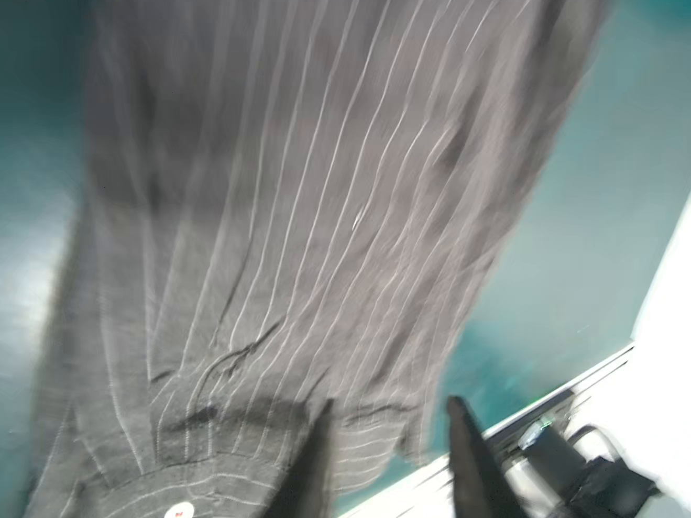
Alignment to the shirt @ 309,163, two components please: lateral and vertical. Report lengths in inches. left by 1.3 and up by 1.7
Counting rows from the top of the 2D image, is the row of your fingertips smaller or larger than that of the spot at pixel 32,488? smaller
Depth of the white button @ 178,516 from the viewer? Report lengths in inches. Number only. 6.4
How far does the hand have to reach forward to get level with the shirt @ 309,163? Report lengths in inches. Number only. 3.1
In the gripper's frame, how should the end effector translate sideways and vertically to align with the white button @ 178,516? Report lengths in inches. left by 3.9 and down by 3.8
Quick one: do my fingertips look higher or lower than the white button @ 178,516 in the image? higher
